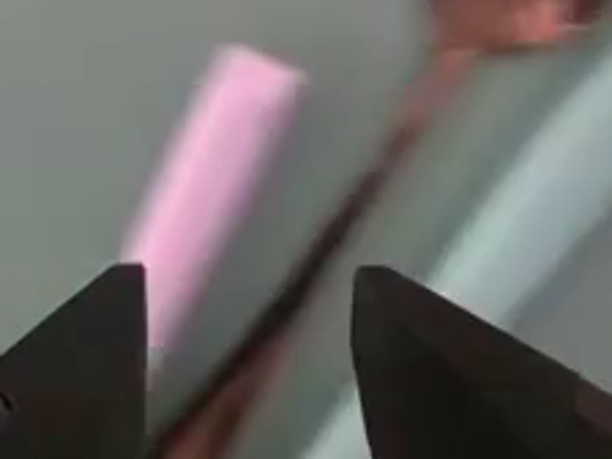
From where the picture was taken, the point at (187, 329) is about 17.5 centimetres away.
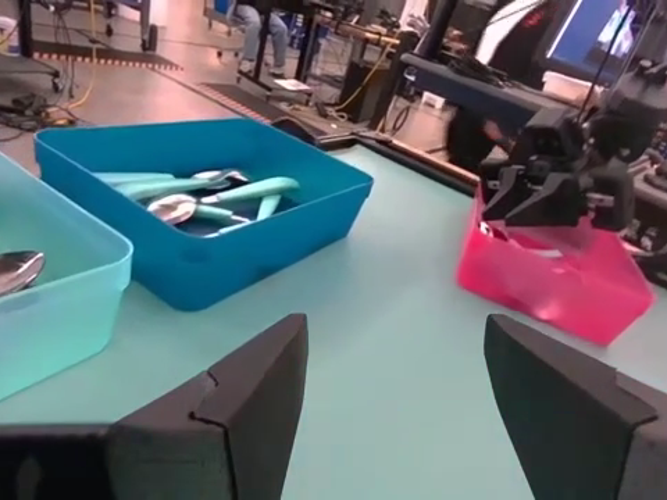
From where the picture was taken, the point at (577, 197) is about 45.0 centimetres away.
